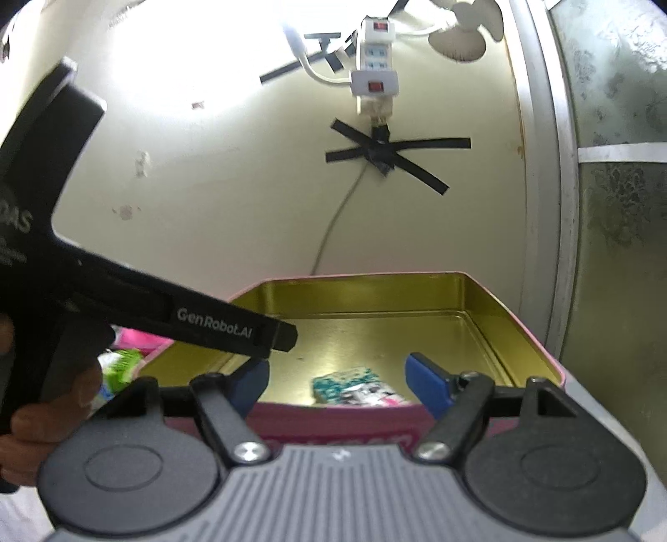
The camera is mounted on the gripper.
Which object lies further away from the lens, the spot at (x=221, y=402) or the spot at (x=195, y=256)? The spot at (x=195, y=256)
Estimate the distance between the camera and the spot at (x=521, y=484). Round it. 4 cm
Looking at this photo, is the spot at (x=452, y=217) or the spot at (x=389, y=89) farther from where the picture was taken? The spot at (x=452, y=217)
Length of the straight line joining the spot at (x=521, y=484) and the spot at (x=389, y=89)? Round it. 42 cm
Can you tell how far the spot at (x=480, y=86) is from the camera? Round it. 37 cm
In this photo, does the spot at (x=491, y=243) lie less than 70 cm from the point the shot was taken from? Yes
